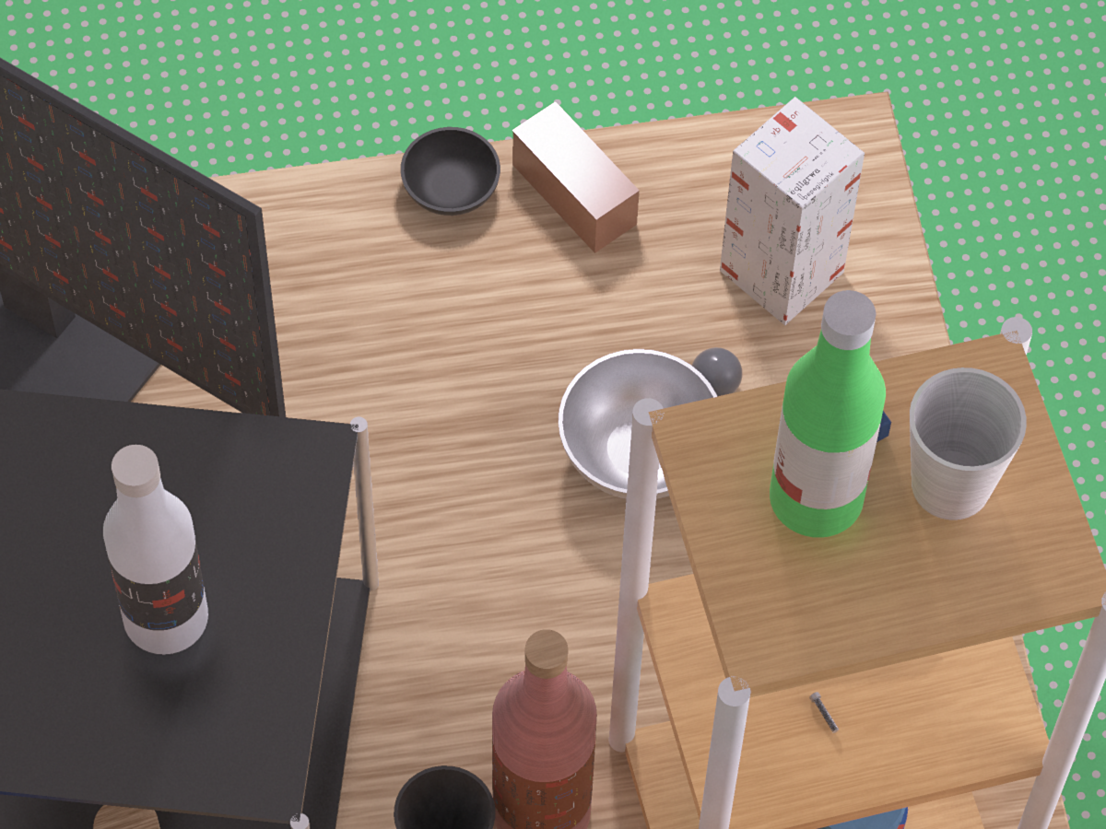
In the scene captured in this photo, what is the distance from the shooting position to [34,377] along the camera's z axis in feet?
9.155

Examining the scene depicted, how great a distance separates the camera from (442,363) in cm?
281.3

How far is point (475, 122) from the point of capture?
373.3 cm

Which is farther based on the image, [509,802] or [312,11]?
[312,11]

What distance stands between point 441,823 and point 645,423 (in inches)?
21.46

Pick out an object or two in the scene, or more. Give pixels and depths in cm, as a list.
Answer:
- bottle [544, 742]: 243.3 cm
- bolt [823, 711]: 236.1 cm

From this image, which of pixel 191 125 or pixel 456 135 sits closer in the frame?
pixel 456 135

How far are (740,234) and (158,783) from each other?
73.1 cm

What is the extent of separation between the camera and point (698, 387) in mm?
2763

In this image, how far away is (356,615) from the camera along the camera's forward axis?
2.697 m

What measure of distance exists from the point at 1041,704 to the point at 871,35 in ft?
2.693

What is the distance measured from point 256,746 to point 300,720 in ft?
0.116

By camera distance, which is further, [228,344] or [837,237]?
[837,237]

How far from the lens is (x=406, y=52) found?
12.386ft

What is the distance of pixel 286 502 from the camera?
2.448 metres

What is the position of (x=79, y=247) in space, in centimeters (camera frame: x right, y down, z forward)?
(-36.2, -12.8, 260.0)

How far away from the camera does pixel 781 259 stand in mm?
2758

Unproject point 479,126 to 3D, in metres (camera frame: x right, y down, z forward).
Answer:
(-0.080, -0.316, 3.730)
